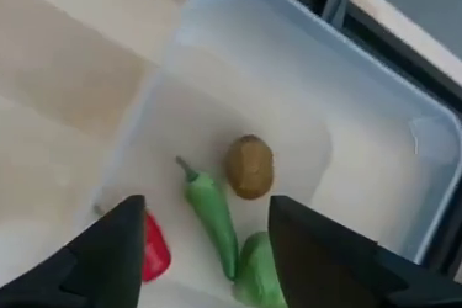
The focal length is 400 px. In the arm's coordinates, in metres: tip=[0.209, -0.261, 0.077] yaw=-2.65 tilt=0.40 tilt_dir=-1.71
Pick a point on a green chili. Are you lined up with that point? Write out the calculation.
Green chili: at (211, 213)
Spot straight below the gripper: (159, 182)
Gap right in the picture ≈ 0.022 m
Gap up in the picture ≈ -0.014 m
Picture right, in the arm's axes = (cos(yaw), sin(yaw)) = (cos(-2.65), sin(-2.65)) = (-0.882, -0.472)
Picture up, in the arm's axes = (-sin(yaw), cos(yaw)) = (0.472, -0.882)
Move = gap right × picture right + gap up × picture up = 0.022 × (-0.882, -0.472) + (-0.014) × (0.472, -0.882) = (-0.026, 0.002) m
Target = tip + move = (0.209, -0.261) + (-0.026, 0.002) = (0.183, -0.259) m
Length of the move = √((-0.026)² + 0.002²) = 0.026 m
Lined up (within 0.02 m)? 0.026 ≥ 0.02, so no
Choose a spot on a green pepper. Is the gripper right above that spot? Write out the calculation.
Green pepper: at (259, 269)
Spot straight below the gripper: (159, 182)
Gap right in the picture ≈ 0.042 m
Gap up in the picture ≈ -0.040 m
Picture right, in the arm's axes = (cos(yaw), sin(yaw)) = (cos(-2.65), sin(-2.65)) = (-0.882, -0.472)
Picture up, in the arm's axes = (-sin(yaw), cos(yaw)) = (0.472, -0.882)
Move = gap right × picture right + gap up × picture up = 0.042 × (-0.882, -0.472) + (-0.040) × (0.472, -0.882) = (-0.056, 0.015) m
Target = tip + move = (0.209, -0.261) + (-0.056, 0.015) = (0.153, -0.246) m
Length of the move = √((-0.056)² + 0.015²) = 0.058 m
Lined up (within 0.02 m)? 0.058 ≥ 0.02, so no
